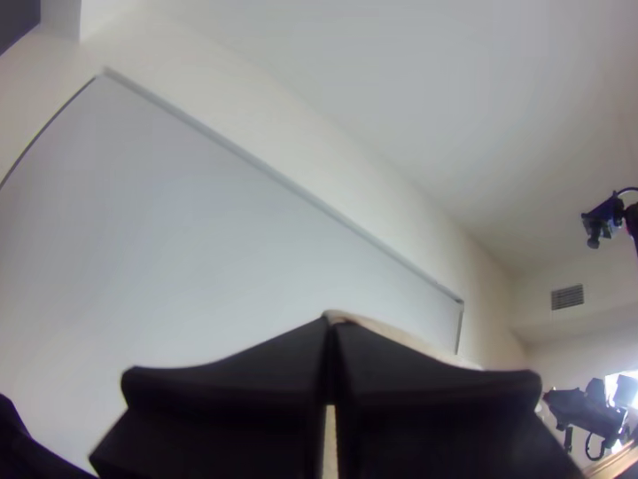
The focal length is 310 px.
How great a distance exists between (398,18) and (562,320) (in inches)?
69.59

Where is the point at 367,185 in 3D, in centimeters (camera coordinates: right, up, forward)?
(19.2, 21.5, 119.9)

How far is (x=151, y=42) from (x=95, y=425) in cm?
128.0

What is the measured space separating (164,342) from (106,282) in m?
0.221

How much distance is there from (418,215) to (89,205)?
1262mm

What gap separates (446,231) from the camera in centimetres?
140.4

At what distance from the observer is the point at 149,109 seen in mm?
823

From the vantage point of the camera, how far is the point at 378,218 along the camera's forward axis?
3.891 feet

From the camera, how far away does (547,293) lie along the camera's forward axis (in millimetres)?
1469

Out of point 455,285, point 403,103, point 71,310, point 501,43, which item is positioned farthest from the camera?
point 455,285

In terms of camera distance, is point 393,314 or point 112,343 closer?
point 112,343

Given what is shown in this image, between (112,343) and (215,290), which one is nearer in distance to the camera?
(112,343)

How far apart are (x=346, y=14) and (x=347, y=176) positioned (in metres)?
0.613

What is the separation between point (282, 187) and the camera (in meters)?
0.999

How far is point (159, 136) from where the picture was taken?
823 mm

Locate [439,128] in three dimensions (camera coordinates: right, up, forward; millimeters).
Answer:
(469, 441, 1084)

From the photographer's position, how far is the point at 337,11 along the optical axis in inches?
32.30

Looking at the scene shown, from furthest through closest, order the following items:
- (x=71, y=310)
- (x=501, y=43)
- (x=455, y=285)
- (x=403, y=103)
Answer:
(x=455, y=285)
(x=403, y=103)
(x=501, y=43)
(x=71, y=310)

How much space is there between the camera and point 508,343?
1546 millimetres

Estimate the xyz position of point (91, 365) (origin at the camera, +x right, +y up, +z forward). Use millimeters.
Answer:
(-579, -314, 566)

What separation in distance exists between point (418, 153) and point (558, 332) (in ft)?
4.968

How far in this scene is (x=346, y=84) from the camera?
3.446 feet

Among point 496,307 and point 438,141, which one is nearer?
point 438,141
